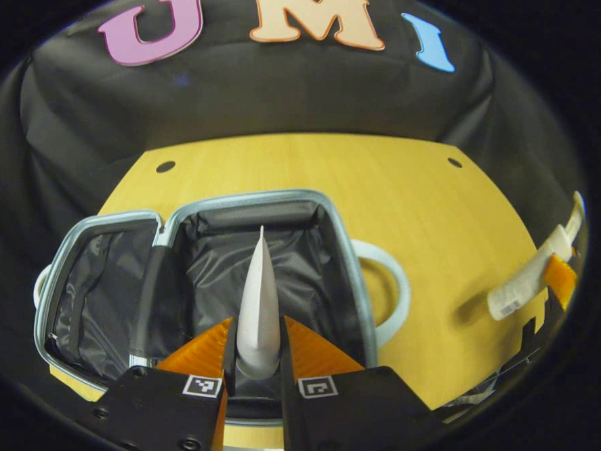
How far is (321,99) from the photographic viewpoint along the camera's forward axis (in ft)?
1.610

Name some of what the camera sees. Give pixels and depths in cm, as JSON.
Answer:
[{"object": "white tube", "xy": [260, 302], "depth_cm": 10.0}, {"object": "suitcase", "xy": [263, 197], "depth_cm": 28.3}, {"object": "yellow wooden table", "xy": [303, 167], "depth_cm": 47.6}]

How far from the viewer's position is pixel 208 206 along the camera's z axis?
27.2cm

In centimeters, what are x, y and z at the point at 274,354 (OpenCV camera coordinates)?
(-1.0, 7.4, 9.2)

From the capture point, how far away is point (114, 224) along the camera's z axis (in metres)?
0.258

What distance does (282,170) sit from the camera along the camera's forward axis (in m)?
0.465

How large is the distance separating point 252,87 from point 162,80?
0.769 feet

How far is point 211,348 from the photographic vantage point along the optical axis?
0.087 meters

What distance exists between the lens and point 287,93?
0.463 metres

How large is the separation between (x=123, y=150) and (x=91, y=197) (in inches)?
11.13

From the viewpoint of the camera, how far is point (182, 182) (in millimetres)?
431

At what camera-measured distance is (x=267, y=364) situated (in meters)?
0.091

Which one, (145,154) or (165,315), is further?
(145,154)

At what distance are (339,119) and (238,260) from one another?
0.524 meters

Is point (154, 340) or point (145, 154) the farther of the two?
point (145, 154)

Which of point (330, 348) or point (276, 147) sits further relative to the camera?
point (276, 147)

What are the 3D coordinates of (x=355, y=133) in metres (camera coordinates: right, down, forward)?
(0.180, -0.317, 0.603)

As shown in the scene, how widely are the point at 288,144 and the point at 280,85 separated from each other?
0.613ft
